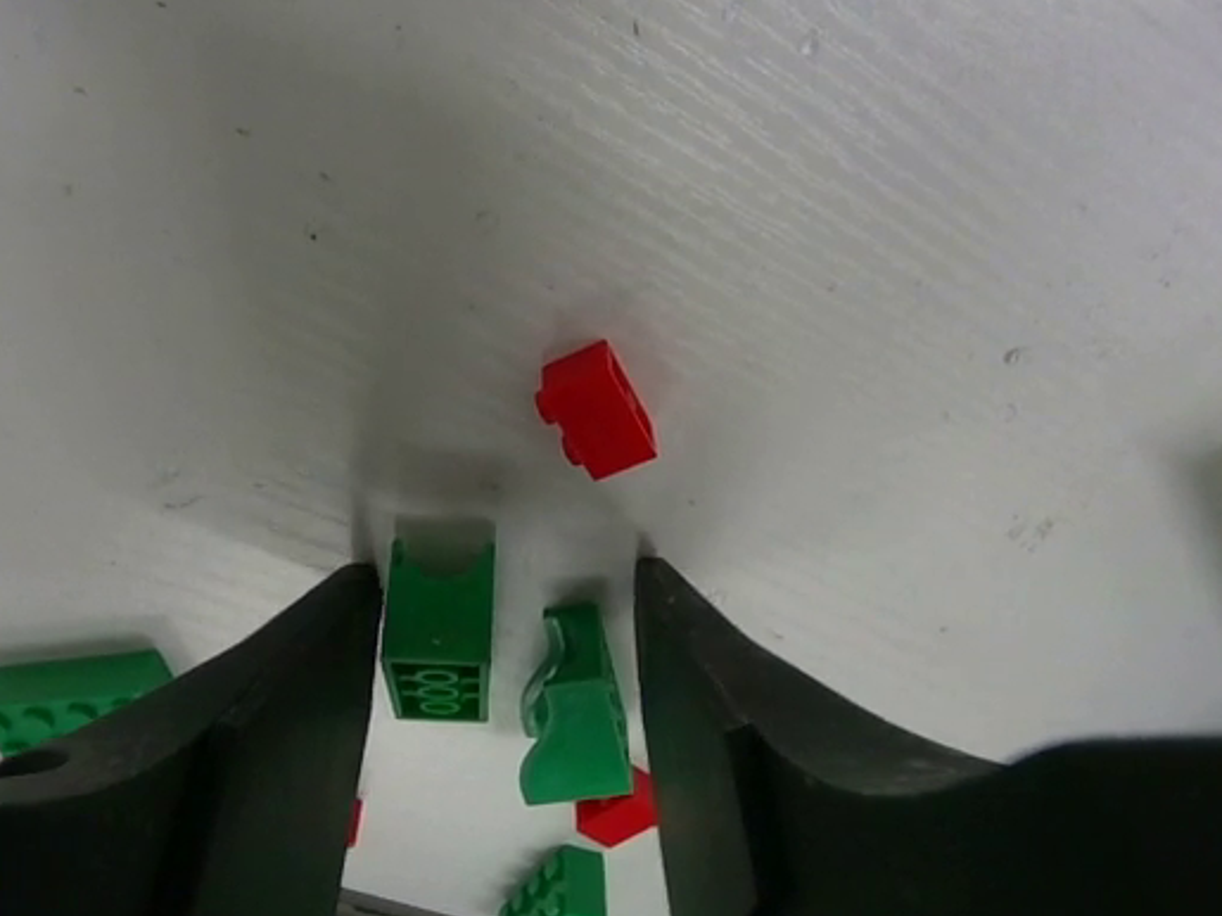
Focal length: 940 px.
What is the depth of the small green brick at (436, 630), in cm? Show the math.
True size ≈ 1.6 cm
Edges: (383, 628), (492, 634)
Size in pixels = sqrt((492 - 383)^2 + (634 - 628)^2) = 109 px
Distance from the camera = focal length * true size / size in pixels = 940 * 1.6 / 109 = 13.8 cm
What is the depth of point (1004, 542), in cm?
14.6
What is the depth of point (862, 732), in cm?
7.9
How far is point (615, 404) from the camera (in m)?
0.123
